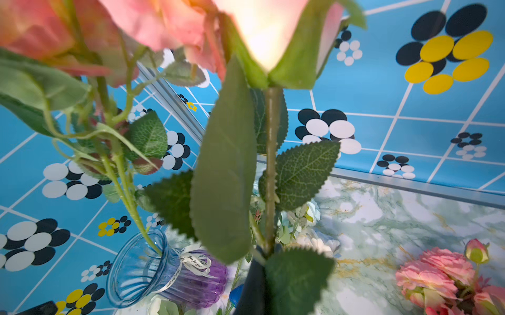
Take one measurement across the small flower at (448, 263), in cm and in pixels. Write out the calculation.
True size ≈ 3.4 cm
Opposite edges: (443, 272), (454, 253)
Size in the image = √((454 - 443)² + (272 - 253)²) = 22 px
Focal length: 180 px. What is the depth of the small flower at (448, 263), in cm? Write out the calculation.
Distance = focal length × true size / size in the image = 180 × 3.4 / 22 = 27.8 cm
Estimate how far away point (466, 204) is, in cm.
36.0
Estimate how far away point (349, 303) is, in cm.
33.0
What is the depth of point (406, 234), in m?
0.364
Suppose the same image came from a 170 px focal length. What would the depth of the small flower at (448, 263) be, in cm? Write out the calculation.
Distance = focal length × true size / size in the image = 170 × 3.4 / 22 = 26.3 cm
